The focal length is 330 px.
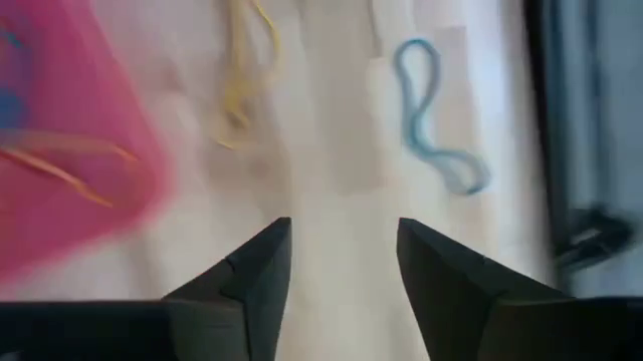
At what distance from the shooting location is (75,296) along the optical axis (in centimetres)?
22.1

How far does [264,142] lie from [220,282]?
7.05 inches

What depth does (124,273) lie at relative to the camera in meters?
0.226

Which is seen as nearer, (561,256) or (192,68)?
(192,68)

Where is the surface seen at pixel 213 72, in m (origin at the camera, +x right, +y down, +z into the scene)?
(-0.073, -0.073, 0.223)

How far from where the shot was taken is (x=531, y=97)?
0.276 meters

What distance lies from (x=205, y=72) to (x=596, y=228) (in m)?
0.346

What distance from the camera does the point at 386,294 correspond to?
271 mm

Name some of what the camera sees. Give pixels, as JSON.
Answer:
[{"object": "blue band", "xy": [412, 129]}]

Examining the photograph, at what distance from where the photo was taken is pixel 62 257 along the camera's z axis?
0.708 feet

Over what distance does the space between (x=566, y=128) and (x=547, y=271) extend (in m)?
0.131

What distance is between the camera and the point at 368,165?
254mm

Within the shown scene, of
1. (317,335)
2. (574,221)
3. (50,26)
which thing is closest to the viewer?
(50,26)

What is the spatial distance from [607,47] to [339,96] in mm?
240

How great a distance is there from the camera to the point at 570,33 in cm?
26.1

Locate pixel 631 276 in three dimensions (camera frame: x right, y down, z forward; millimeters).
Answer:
(284, 88, 295)

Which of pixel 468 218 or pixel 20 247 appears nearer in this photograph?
pixel 20 247

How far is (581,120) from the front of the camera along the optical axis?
0.907 ft
